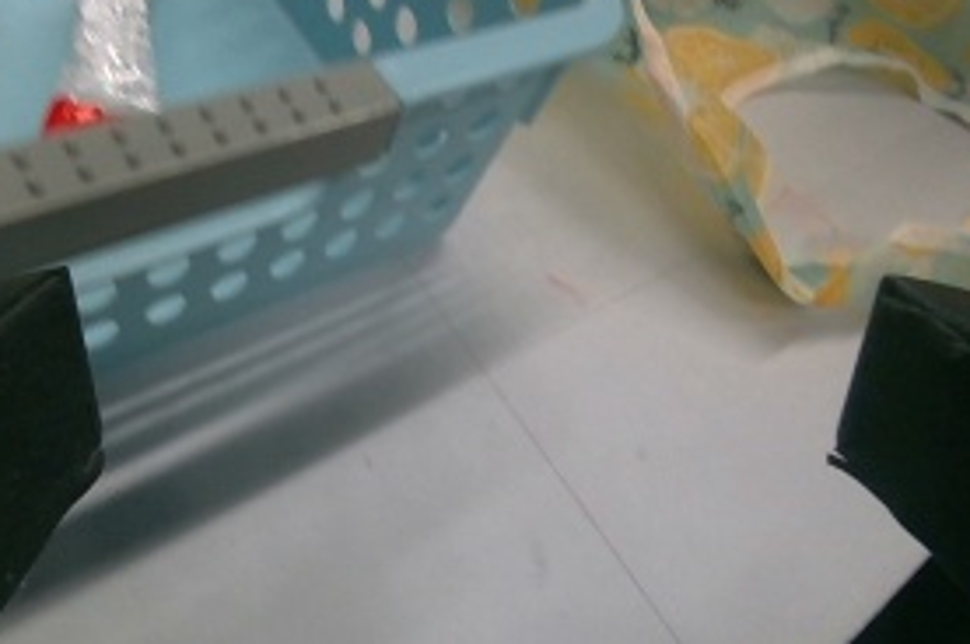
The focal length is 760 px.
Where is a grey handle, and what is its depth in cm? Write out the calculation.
Pixel: (103, 173)
Edge pixels: (92, 128), (121, 240)
Size in pixels = sqrt((121 - 92)^2 + (240 - 128)^2) = 116 px
Real size: about 1.6 cm
Depth = focal length * real size / size in pixels = 760 * 1.6 / 116 = 10.5 cm
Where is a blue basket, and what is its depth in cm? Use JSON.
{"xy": [516, 54], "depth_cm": 13.8}
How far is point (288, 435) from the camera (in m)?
0.181
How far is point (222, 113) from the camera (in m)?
0.109
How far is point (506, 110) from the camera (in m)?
0.171
